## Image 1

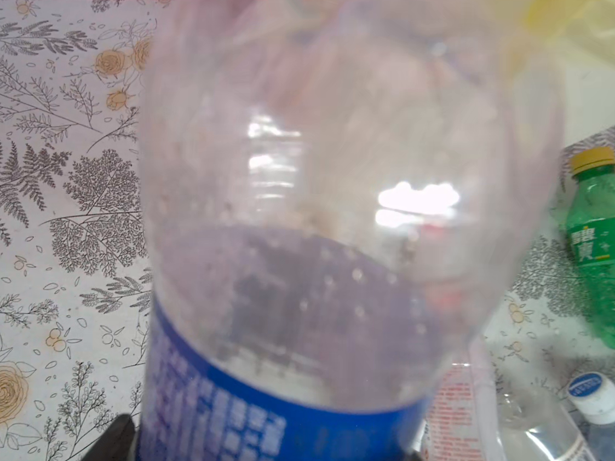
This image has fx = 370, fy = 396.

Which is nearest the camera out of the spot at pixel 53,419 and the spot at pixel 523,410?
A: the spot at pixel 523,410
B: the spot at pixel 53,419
B: the spot at pixel 53,419
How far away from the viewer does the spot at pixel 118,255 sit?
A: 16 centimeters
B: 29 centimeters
B: 29 centimeters
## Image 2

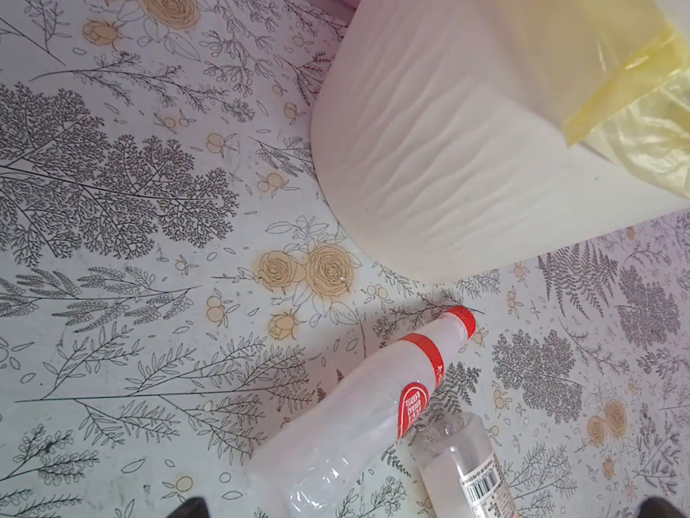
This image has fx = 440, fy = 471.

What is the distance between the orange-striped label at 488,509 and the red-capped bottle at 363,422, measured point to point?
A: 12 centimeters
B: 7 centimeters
A: 12 centimeters
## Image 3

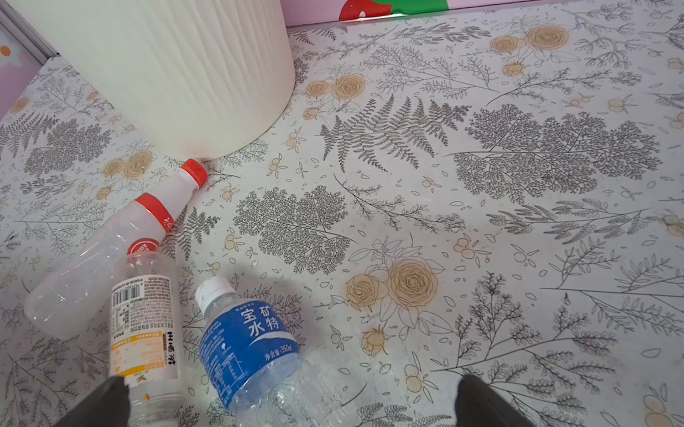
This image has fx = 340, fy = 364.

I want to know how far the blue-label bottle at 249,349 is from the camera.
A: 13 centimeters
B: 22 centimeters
B: 22 centimeters
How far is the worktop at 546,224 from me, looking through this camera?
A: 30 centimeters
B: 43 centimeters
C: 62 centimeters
A: 30 centimeters
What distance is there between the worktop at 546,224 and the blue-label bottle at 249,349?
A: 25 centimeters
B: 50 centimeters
A: 25 centimeters
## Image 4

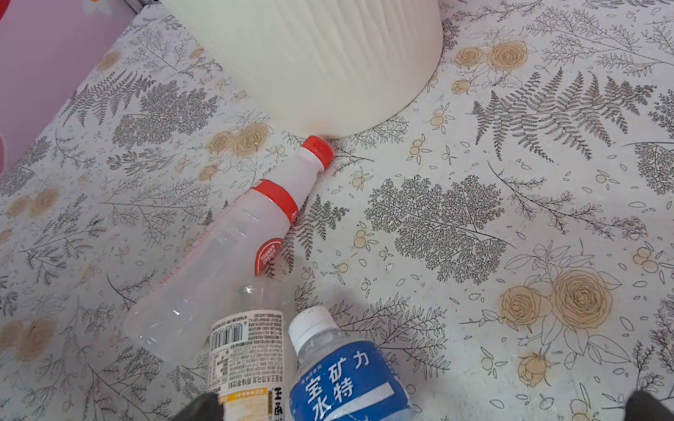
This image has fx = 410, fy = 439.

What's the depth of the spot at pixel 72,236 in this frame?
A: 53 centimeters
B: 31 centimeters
A: 53 centimeters
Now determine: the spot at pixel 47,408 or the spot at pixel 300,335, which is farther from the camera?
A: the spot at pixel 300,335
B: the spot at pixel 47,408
B: the spot at pixel 47,408
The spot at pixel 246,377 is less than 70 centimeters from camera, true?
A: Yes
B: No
A: Yes
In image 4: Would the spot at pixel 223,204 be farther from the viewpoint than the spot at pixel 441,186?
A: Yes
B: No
A: Yes
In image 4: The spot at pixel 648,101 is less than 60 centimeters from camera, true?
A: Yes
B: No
A: Yes
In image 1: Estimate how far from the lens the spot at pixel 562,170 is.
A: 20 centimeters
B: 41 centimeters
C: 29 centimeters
B: 41 centimeters
